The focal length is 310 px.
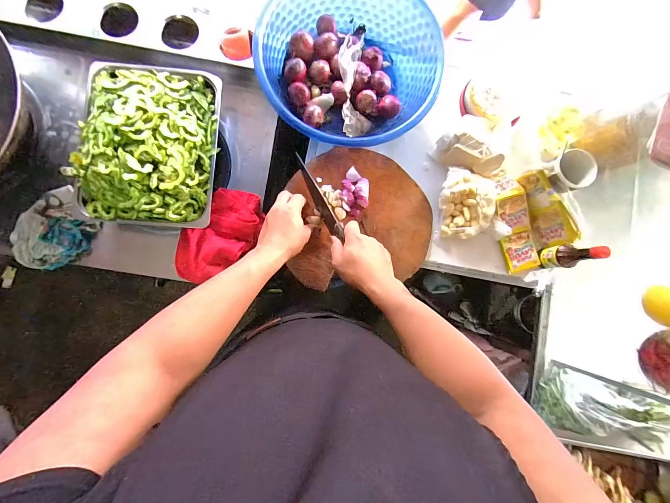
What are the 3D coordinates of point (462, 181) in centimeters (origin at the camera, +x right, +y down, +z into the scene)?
(26.7, -14.7, 64.2)

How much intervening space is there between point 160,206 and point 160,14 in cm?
42.6

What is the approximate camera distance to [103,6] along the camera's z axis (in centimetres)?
64.3

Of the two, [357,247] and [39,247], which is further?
[39,247]

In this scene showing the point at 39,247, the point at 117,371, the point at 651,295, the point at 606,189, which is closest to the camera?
the point at 117,371

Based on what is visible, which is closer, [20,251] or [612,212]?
[20,251]

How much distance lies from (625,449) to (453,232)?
1.958 ft

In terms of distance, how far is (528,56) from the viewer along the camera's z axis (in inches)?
66.97

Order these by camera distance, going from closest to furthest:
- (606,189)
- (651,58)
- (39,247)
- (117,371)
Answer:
(117,371) < (39,247) < (606,189) < (651,58)

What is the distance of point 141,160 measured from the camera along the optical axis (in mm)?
539

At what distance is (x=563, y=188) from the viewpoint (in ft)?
2.015

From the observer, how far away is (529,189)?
25.84 inches

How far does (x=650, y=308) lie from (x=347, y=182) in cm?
56.1

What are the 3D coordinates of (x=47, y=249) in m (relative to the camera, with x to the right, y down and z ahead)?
(-0.578, -0.004, 0.617)

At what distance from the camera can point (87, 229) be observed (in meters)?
0.645

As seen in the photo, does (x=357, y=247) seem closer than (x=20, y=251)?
Yes

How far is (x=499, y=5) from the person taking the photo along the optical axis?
1.299 metres

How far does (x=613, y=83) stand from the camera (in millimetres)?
1320

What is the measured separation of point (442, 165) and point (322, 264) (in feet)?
1.129

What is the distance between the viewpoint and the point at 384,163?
2.183ft

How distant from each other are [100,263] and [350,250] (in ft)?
1.972

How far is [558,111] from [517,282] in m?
0.378

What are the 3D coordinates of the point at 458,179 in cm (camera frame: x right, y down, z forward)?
(26.0, -15.2, 64.4)
